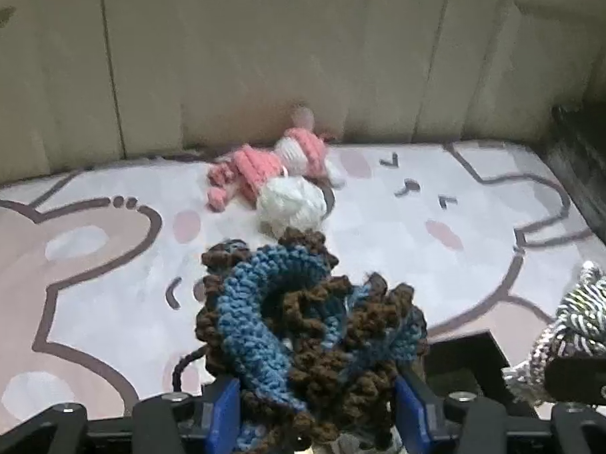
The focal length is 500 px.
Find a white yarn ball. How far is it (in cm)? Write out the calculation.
Pixel: (289, 202)
Endpoints: (257, 211), (323, 197)
Span in pixels = √((323 - 257)² + (211 - 197)²) = 67 px
True span ≈ 6.3 cm
Depth = focal length × true span / span in pixels = 500 × 6.3 / 67 = 47.0 cm
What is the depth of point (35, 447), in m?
0.079
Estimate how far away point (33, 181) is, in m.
0.490
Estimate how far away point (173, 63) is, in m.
0.457
